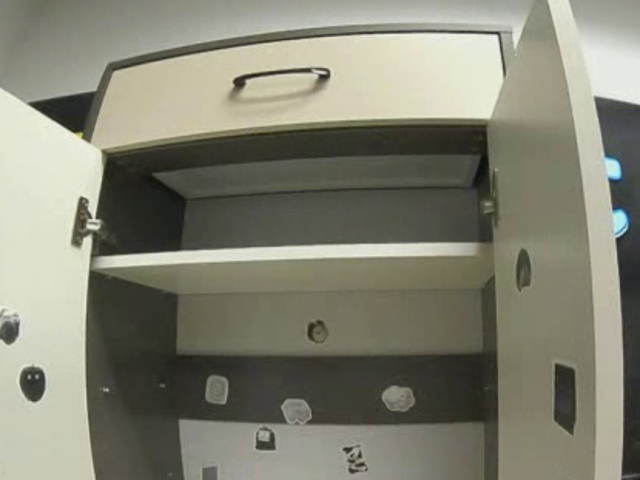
| extra camera distance pixel (455,221) compared to the dark handle at (281,76) | 19 centimetres |
| pixel (179,462) depth from viewpoint | 62 centimetres |
| extra depth of pixel (352,403) over pixel (357,122) | 18 centimetres |
| pixel (192,150) distance from viewpoint | 53 centimetres |
| spatial distance pixel (352,403) to pixel (192,150) | 45 centimetres |
| estimated depth of pixel (377,469) | 61 centimetres |
| pixel (179,462) ↔ the dark handle at (281,76) distance | 62 centimetres |
